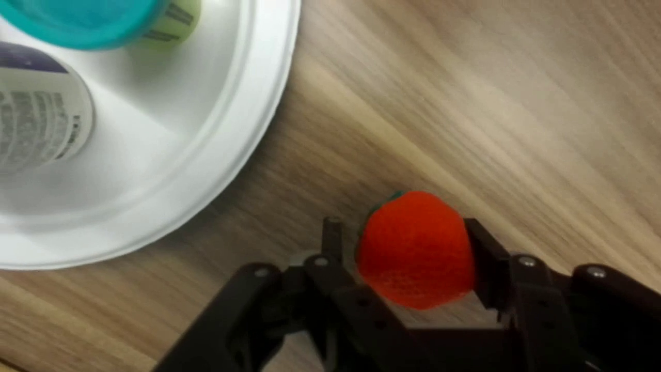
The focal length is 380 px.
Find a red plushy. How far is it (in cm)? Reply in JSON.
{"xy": [415, 253], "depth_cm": 13.9}
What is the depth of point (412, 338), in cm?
8.1
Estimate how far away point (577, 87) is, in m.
0.164
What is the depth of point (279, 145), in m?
0.165
